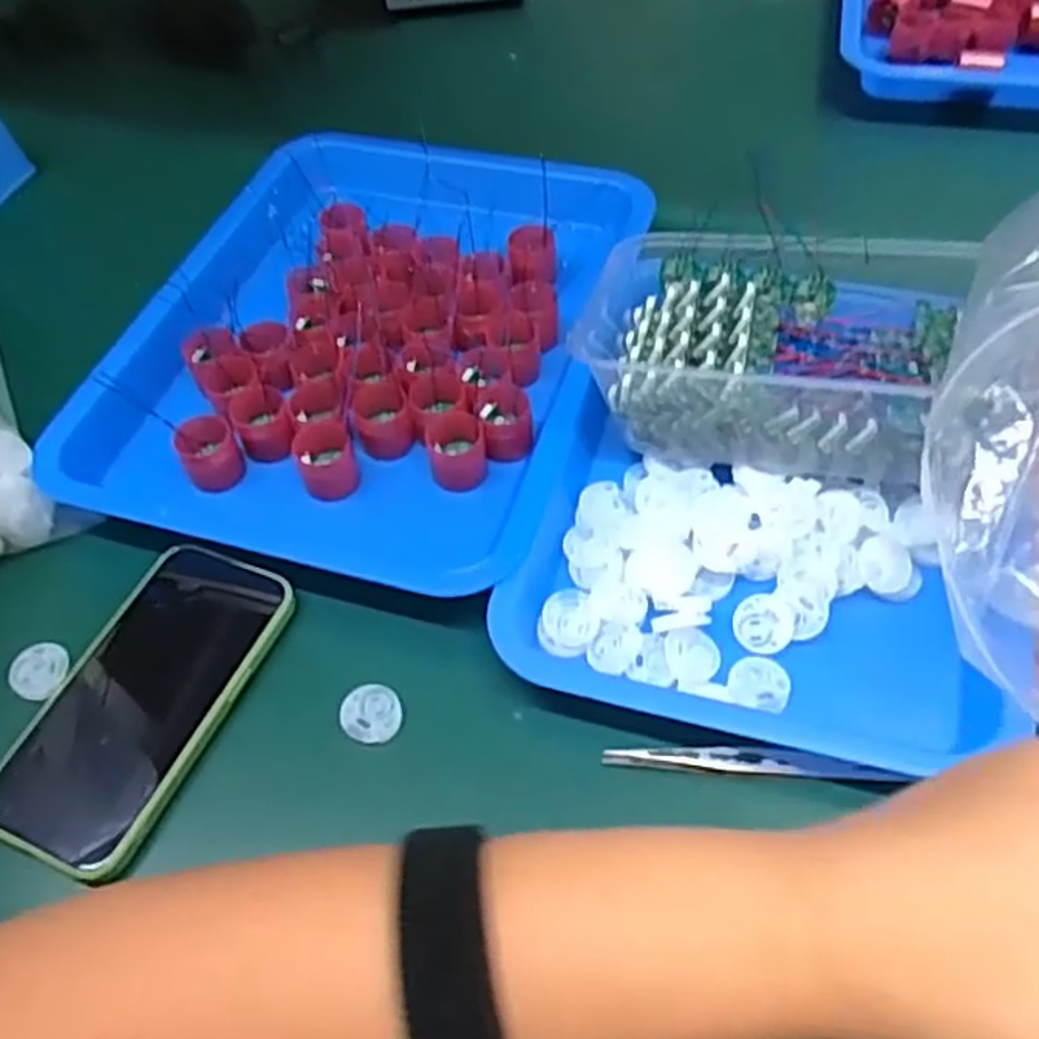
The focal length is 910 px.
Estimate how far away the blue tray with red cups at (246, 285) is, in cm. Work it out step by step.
Endpoints: (46, 425), (528, 546)
Real size ≈ 27.9 cm
Apparent size = sqrt((528 - 46)^2 + (546 - 425)^2) = 497 px
Depth = focal length * real size / apparent size = 910 * 27.9 / 497 = 51.1 cm
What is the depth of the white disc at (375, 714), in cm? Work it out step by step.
Endpoints: (338, 714), (403, 714)
Real size ≈ 2.9 cm
Apparent size = 403 - 338 = 65 px
Depth = focal length * real size / apparent size = 910 * 2.9 / 65 = 40.6 cm
